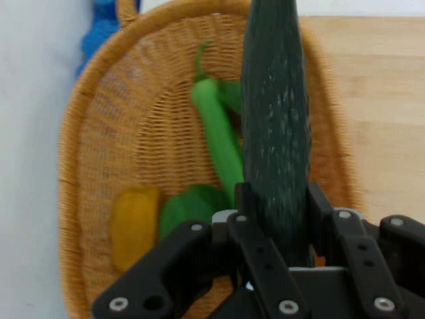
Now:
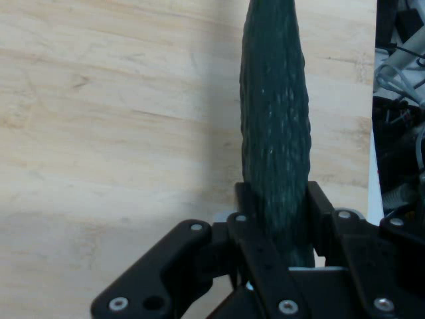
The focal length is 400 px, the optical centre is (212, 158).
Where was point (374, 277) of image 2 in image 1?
on the gripper
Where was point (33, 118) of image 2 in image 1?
out of view
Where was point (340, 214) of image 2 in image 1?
on the gripper
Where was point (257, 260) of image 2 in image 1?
on the gripper
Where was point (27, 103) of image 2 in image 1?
out of view
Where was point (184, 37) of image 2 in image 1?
out of view
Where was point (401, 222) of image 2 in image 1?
on the gripper
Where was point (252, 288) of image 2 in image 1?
on the gripper
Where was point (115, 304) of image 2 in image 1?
on the gripper
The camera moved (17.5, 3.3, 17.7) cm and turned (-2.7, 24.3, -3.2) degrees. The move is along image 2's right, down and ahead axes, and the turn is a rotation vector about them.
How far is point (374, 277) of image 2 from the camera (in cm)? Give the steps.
Same point in image 1: it moves with the camera, so can't triangulate
Depth ≈ 10.4 cm
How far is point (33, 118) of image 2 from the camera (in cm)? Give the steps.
Same point in image 1: out of view, so can't triangulate
Depth ≈ 23.7 cm
